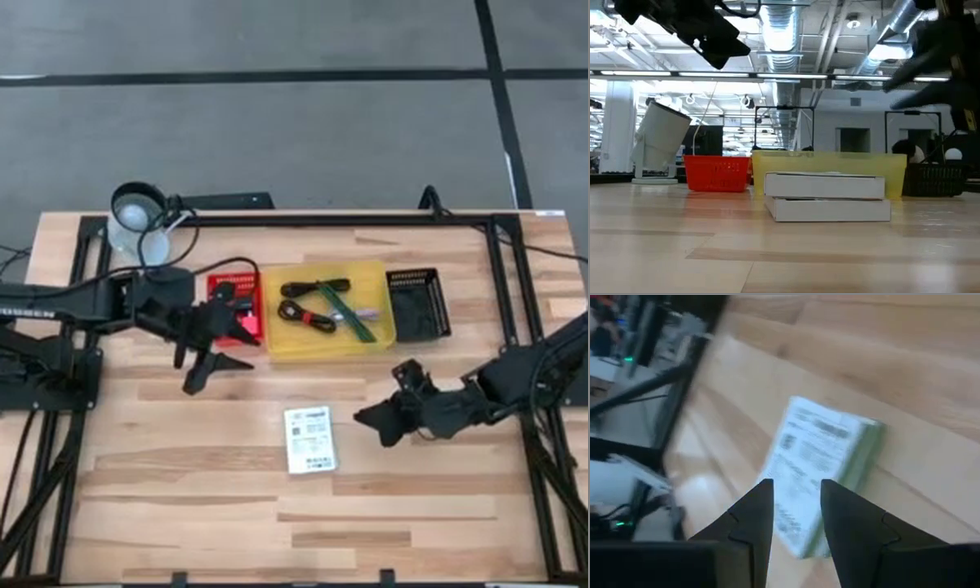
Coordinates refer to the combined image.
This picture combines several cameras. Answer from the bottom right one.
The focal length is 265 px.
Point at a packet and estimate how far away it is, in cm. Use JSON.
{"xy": [825, 469], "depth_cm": 19.9}
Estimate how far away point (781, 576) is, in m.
0.258
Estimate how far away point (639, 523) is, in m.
0.677
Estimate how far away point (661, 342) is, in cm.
94.1
